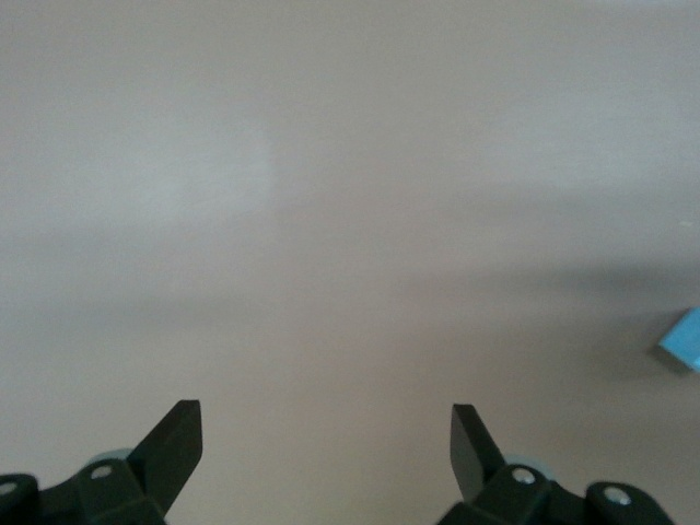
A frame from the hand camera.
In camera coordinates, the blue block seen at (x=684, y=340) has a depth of 20.0 in.
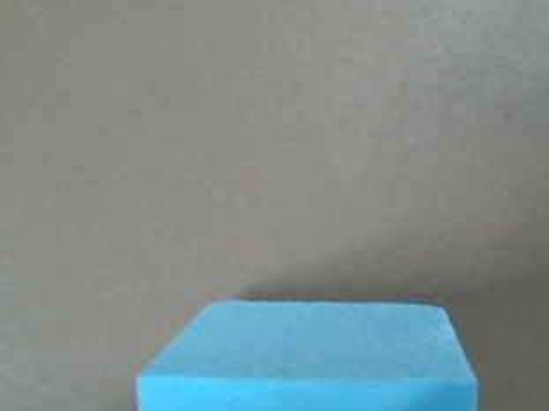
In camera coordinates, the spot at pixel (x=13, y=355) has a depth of 7.4 in.
